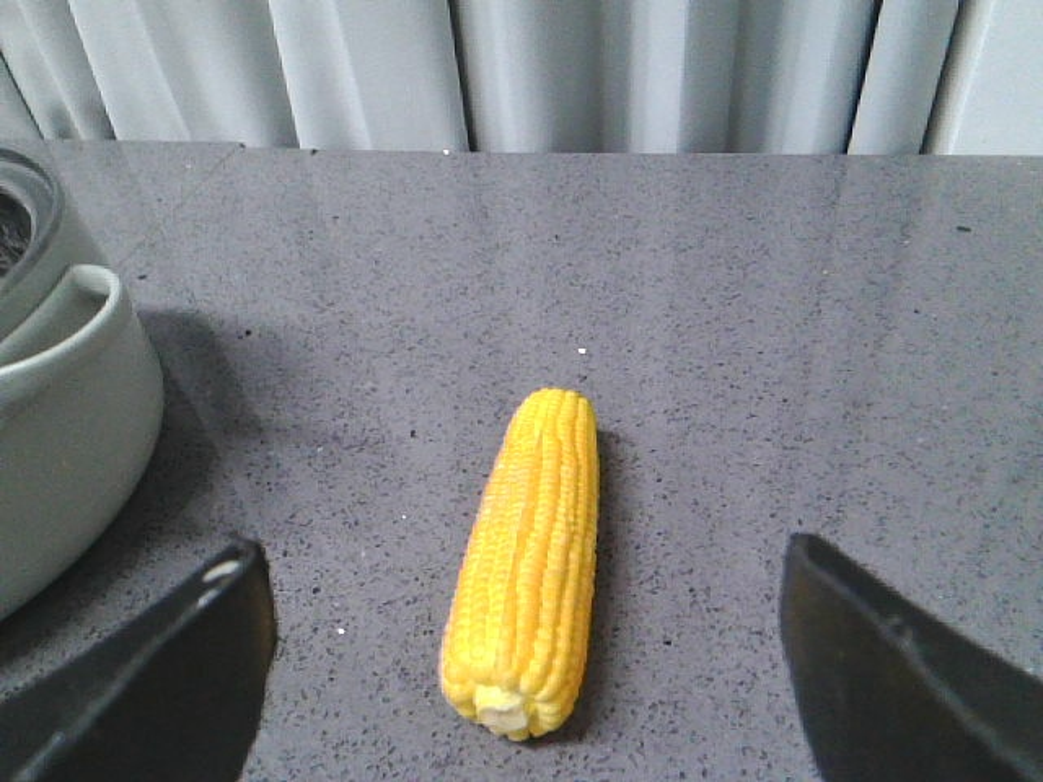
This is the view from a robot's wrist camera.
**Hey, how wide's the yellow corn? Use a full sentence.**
Measured across, the yellow corn comes to 4.9 cm.

